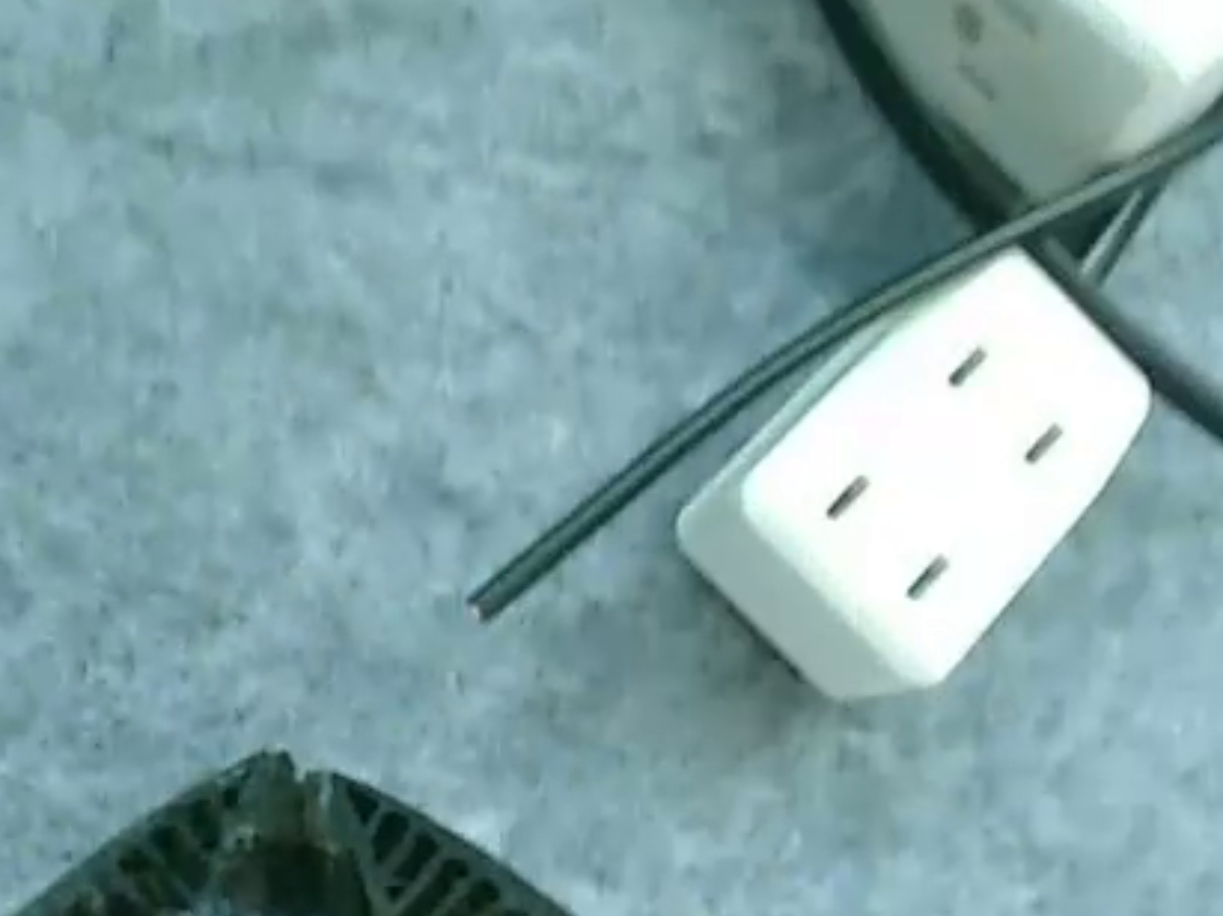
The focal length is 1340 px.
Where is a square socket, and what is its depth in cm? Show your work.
Pixel: (917, 477)
Opposite edges: (766, 637), (1088, 315)
Size in the image = √((1088 − 766)² + (637 − 315)²) = 455 px
Physical size ≈ 5.3 cm
Depth = focal length × physical size ÷ size in the image = 1340 × 5.3 ÷ 455 = 15.6 cm
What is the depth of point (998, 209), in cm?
16.2
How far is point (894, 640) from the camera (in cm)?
14.0
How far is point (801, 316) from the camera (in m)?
0.172
